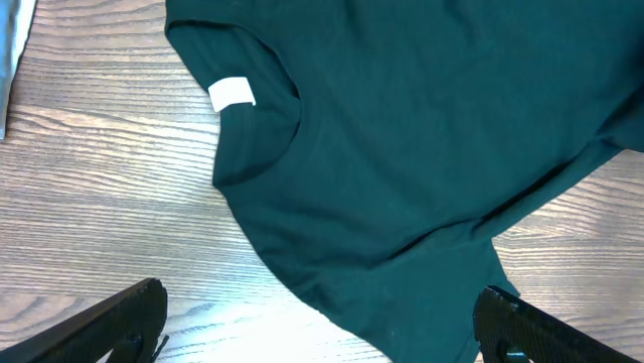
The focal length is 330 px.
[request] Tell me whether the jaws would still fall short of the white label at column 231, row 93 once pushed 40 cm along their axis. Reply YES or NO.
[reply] NO
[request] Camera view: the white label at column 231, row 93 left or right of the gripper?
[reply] left
